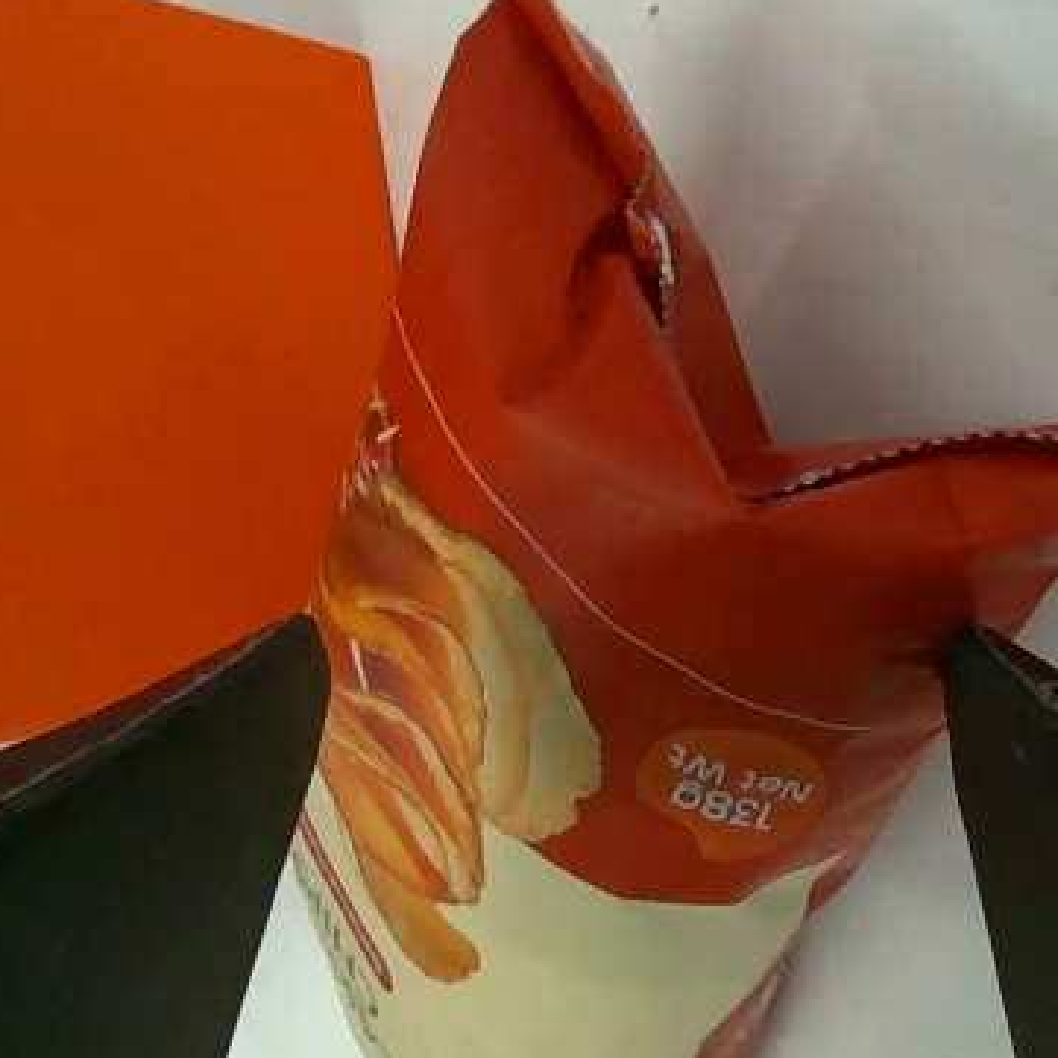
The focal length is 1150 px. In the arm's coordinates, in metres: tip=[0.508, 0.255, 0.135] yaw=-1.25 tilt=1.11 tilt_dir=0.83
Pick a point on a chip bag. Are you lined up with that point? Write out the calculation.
Chip bag: pixel (634, 637)
Going straight down, the gripper lands at: (652, 650)
Gap right in the image ~ -0.003 m
Gap up in the image ~ 0.002 m
Image right, in the arm's axes = (cos(yaw), sin(yaw)) = (cos(-1.25), sin(-1.25)) = (0.315, -0.949)
Image up, in the arm's axes = (-sin(yaw), cos(yaw)) = (0.949, 0.315)
Move = gap right * image right + gap up * image up = -0.003 * (0.315, -0.949) + 0.002 * (0.949, 0.315) = (0.001, 0.003) m
Goal = tip + move = (0.508, 0.255) + (0.001, 0.003) = (0.509, 0.258) m
Length of the move = sqrt(0.001**2 + 0.003**2) = 0.003 m
Lined up (within 0.02 m)? 0.003 < 0.02, so yes
